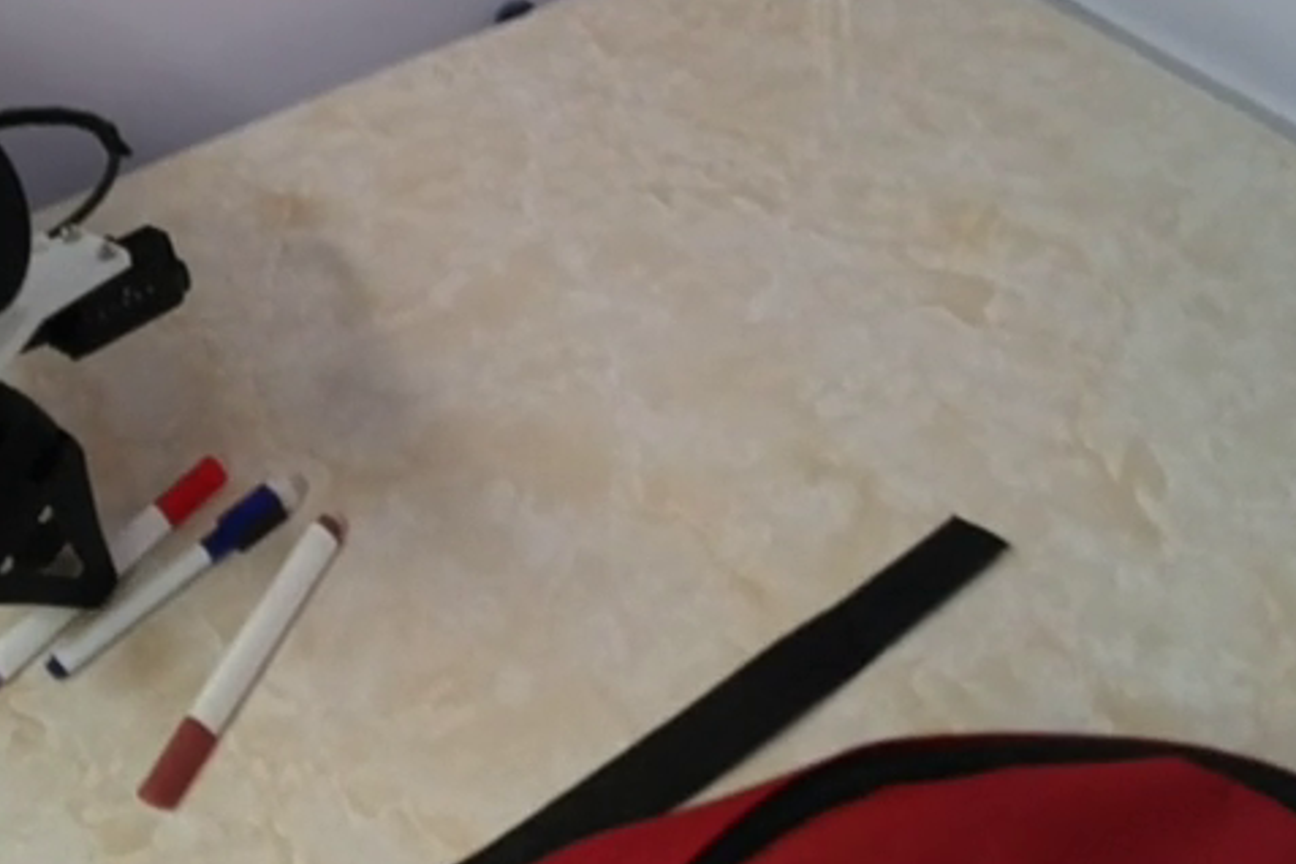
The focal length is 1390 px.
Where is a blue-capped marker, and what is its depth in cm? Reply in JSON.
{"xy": [251, 523], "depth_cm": 50.5}
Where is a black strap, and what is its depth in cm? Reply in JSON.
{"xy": [819, 658], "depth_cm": 42.3}
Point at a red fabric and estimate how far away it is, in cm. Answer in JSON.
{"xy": [1012, 862], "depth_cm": 28.5}
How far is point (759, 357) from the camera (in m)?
0.534
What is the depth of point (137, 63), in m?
0.758
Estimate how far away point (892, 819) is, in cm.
29.7
